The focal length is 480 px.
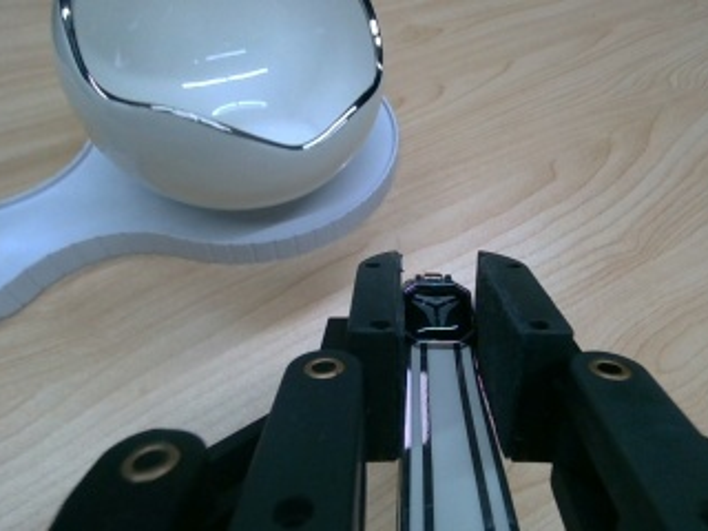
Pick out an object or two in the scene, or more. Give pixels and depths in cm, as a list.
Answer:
- glossy white bowl (215, 94): 26.6 cm
- car key (434, 332): 11.5 cm

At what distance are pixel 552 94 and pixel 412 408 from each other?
31.5 centimetres

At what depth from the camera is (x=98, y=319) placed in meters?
0.222

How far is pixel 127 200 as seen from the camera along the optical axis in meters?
0.245

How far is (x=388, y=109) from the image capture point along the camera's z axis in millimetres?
294

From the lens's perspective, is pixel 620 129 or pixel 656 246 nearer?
pixel 656 246

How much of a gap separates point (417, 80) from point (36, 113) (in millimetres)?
240

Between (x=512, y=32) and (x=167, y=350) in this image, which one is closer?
(x=167, y=350)

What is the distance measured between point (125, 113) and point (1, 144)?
0.167 metres

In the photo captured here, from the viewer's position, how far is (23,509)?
17.9 centimetres

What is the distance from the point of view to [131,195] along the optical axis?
0.247m

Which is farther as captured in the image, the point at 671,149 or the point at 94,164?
the point at 671,149

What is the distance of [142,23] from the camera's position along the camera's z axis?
0.236 metres

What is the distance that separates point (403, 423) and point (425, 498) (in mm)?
15

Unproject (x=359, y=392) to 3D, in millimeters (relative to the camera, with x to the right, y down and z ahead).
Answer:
(1, 18, 67)

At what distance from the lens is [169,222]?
0.237m

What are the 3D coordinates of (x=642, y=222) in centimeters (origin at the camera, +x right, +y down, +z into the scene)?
(16.6, -2.5, 26.3)

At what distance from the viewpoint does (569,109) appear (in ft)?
1.055
